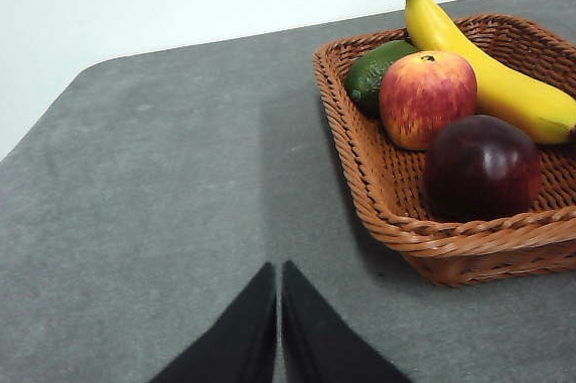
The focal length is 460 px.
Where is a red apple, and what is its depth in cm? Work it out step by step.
Location: (429, 86)
Edges: (380, 100), (476, 100)
Span in the image = 476 - 380 = 96 px
Actual span: about 6.6 cm
Distance from the camera = focal length * actual span / span in the image = 460 * 6.6 / 96 = 31.6 cm
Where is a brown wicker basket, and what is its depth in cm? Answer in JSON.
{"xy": [550, 237], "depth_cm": 19.8}
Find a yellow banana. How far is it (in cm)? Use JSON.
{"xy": [512, 97], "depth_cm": 33.3}
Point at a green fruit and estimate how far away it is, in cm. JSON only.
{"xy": [369, 68], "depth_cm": 38.4}
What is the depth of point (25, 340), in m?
0.27
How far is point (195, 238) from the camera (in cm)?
32.3
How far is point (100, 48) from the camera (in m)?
0.70
